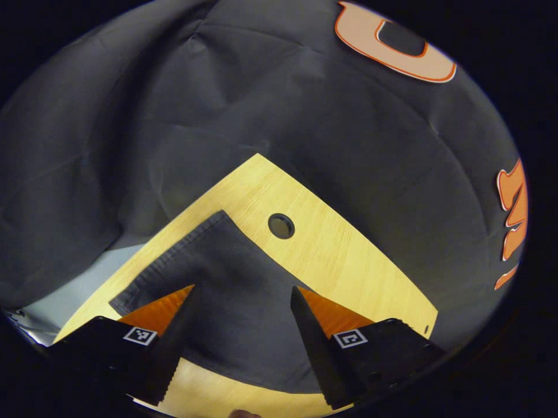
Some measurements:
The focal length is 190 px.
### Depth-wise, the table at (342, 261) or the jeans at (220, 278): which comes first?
The jeans

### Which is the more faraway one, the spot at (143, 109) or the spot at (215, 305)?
The spot at (143, 109)

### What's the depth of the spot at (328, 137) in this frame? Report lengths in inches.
15.5 in

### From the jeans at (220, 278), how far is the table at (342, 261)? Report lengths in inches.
10.2 in

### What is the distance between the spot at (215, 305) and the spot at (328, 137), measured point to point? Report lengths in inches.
16.9 in

